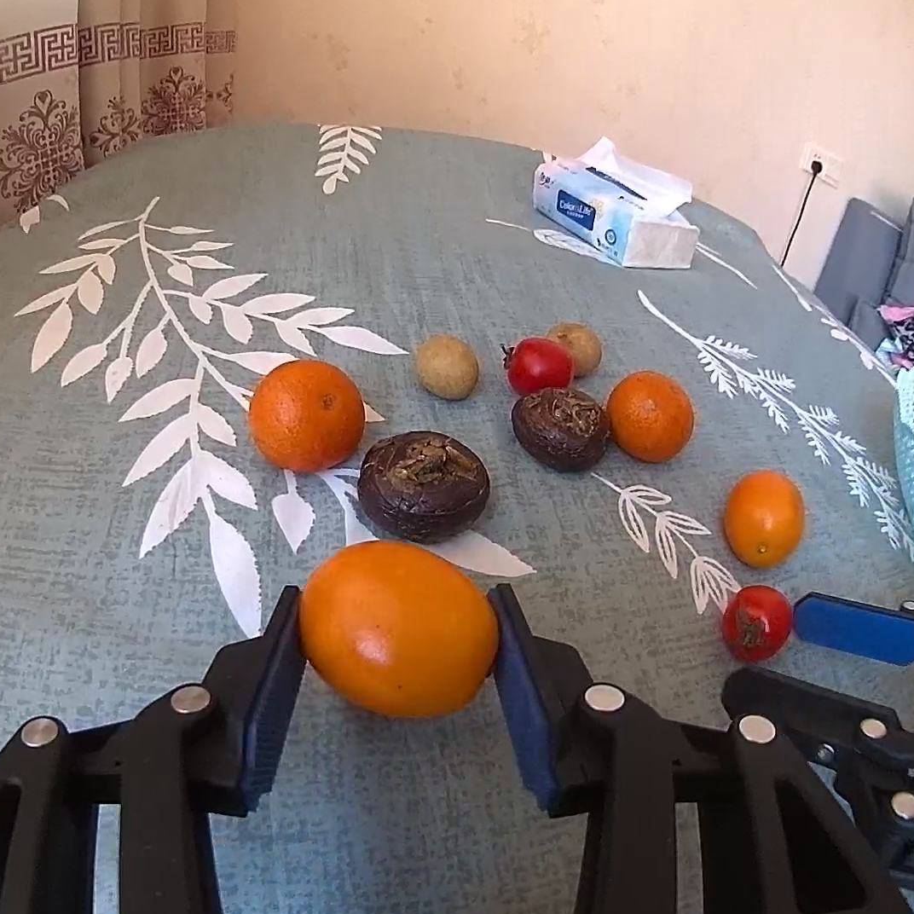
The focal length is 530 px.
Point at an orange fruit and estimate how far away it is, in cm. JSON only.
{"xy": [395, 627], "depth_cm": 9.7}
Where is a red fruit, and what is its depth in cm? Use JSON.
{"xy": [754, 623], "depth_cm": 13.7}
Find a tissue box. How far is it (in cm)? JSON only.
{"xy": [598, 207], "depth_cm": 34.7}
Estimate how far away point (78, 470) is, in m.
0.17
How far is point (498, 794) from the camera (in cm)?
11.2
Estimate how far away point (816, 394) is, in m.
0.28
